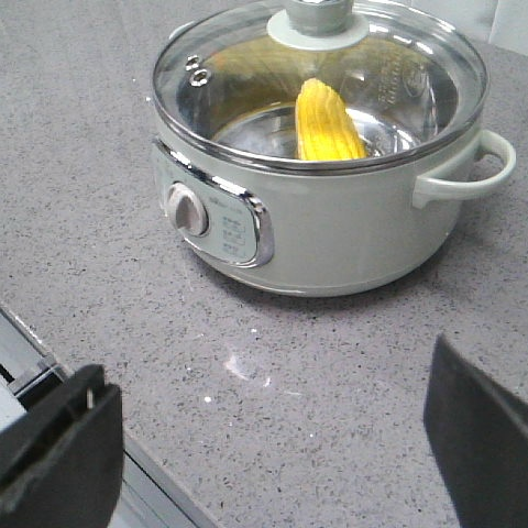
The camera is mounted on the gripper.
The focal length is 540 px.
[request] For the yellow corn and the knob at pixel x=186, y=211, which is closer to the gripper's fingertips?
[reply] the knob
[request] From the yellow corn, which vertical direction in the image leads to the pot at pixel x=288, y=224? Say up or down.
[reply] down
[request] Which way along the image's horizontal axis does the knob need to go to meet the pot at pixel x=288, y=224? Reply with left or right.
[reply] right
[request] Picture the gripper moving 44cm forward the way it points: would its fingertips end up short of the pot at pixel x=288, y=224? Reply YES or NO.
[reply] NO
